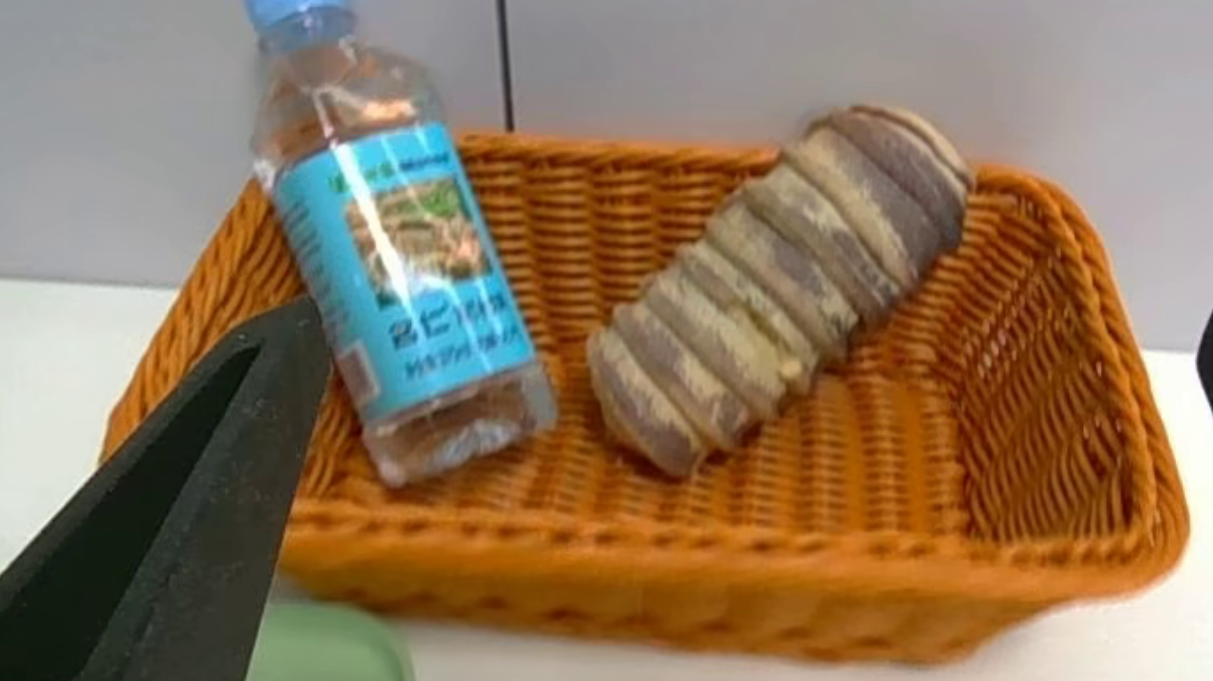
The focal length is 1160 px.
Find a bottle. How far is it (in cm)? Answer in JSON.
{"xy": [362, 178], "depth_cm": 35.8}
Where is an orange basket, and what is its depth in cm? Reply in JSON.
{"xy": [946, 497], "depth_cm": 40.1}
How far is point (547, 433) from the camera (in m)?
0.42
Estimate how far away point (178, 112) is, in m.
0.44
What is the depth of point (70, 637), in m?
0.09
